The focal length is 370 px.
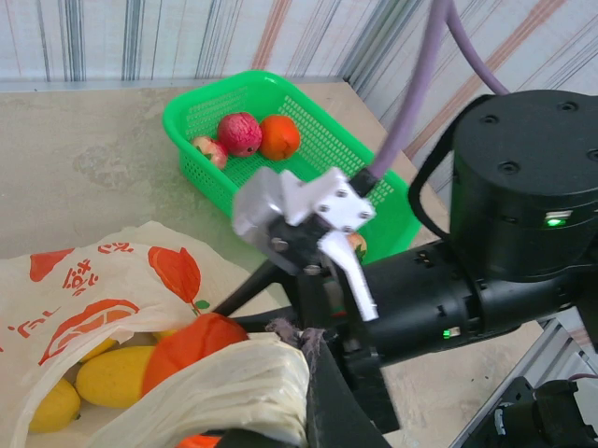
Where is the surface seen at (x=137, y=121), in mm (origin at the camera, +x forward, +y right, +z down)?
(570, -248, -157)

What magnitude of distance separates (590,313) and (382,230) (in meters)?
0.436

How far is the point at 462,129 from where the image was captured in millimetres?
140

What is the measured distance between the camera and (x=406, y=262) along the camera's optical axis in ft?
0.633

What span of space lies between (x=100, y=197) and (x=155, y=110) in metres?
0.199

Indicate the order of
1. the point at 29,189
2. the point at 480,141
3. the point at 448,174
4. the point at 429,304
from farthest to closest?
1. the point at 448,174
2. the point at 29,189
3. the point at 429,304
4. the point at 480,141

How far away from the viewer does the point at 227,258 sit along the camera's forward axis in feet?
1.646

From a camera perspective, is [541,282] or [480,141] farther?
[541,282]

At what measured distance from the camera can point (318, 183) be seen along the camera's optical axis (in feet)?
0.486

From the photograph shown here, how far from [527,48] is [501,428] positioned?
0.648 meters

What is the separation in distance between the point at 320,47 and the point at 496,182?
2.641ft

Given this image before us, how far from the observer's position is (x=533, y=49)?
657mm

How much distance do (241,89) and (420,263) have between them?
19.16 inches

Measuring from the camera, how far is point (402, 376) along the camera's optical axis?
1.684 ft

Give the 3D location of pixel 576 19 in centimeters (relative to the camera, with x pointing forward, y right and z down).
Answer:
(60.4, 47.0, -33.9)

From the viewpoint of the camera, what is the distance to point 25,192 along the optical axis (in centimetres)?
43.7

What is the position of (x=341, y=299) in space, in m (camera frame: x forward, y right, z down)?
(0.180, 0.023, 0.038)

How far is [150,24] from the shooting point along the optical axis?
57.8cm

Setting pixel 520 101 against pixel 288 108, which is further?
pixel 288 108

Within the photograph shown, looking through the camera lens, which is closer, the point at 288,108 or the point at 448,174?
the point at 288,108

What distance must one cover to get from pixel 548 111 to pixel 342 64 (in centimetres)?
86.5

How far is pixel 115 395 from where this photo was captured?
1.053ft

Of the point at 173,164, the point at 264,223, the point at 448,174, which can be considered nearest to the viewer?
the point at 264,223
